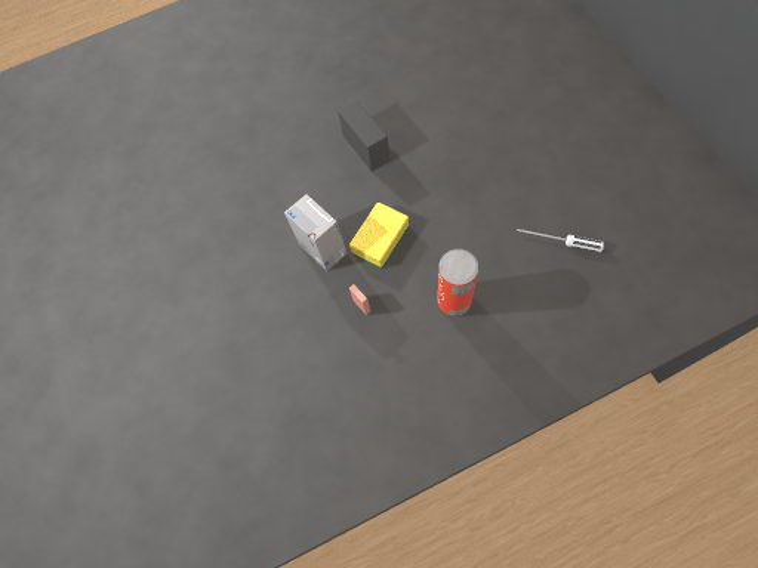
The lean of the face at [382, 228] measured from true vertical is 90 deg.
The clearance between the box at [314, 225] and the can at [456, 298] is 17 cm.
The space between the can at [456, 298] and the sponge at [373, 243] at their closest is 10 cm.
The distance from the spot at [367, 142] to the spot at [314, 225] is 19 cm.
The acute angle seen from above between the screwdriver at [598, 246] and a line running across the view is 16 deg.
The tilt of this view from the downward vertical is 23 deg.
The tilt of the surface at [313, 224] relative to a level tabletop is 1 deg.
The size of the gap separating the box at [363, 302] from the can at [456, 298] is 11 cm.
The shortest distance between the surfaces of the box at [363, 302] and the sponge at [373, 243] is 6 cm.
